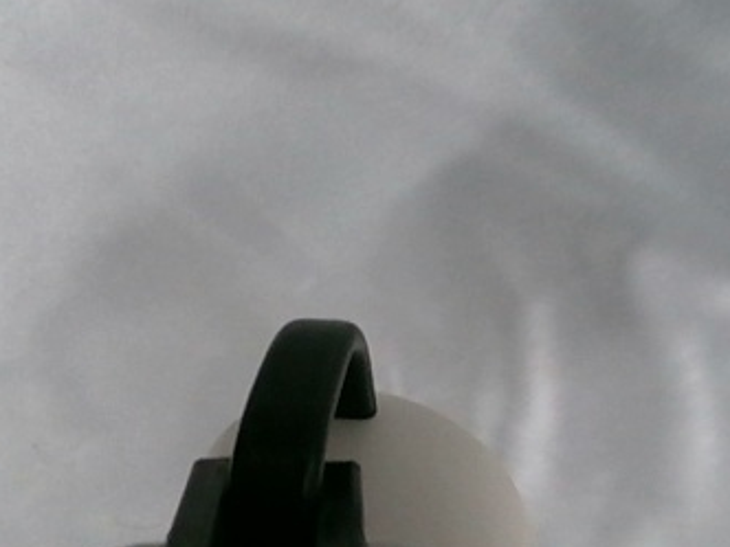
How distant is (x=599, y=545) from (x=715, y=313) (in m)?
0.120

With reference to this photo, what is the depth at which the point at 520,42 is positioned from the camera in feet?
0.849

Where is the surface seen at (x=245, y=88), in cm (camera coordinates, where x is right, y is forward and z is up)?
(-3.9, 27.1, 6.0)

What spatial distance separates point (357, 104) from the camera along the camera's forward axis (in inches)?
10.70

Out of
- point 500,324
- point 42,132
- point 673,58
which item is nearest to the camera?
point 673,58

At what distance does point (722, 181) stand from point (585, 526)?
159 millimetres

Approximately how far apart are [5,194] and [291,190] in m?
0.102

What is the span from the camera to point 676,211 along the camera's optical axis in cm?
28.5

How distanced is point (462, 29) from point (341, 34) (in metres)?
0.037

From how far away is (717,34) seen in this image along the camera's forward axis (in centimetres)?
25.4

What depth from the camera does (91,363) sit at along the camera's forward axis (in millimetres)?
332

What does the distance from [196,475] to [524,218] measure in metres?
0.168

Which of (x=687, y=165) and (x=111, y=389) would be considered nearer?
(x=687, y=165)

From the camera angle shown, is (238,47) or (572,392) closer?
(238,47)

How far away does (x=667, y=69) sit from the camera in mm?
260

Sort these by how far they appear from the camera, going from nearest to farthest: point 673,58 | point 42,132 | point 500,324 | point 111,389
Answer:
point 673,58 → point 42,132 → point 500,324 → point 111,389

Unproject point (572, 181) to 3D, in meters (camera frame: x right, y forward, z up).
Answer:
(0.068, 0.282, 0.031)

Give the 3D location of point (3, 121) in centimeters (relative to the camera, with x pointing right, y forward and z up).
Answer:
(-12.3, 28.1, 5.2)

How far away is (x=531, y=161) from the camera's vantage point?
0.916 ft

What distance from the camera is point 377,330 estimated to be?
31.7 cm

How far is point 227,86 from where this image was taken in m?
0.271

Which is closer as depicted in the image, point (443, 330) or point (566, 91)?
point (566, 91)

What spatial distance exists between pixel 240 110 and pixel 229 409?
0.414ft
